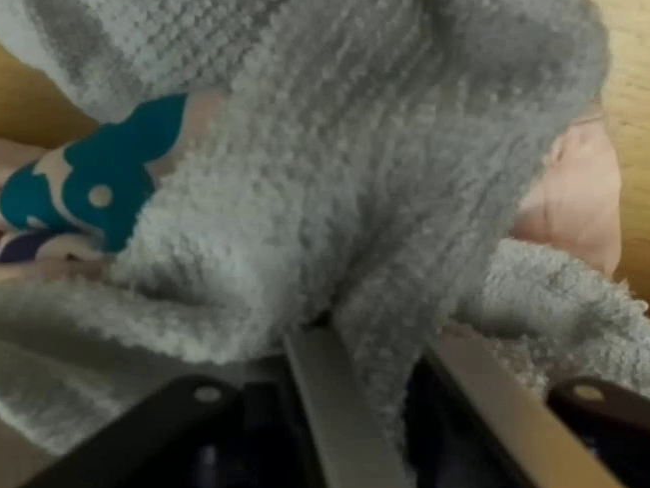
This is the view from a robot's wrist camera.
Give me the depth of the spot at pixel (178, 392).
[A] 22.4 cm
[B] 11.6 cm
B
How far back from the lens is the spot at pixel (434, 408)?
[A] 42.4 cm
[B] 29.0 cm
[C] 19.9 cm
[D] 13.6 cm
D
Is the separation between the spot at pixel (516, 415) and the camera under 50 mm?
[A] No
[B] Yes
A
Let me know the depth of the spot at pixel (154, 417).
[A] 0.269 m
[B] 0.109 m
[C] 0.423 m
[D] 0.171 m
B
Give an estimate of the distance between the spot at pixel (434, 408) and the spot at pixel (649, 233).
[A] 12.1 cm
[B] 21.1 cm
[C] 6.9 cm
A
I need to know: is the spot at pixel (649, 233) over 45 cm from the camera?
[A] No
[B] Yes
A
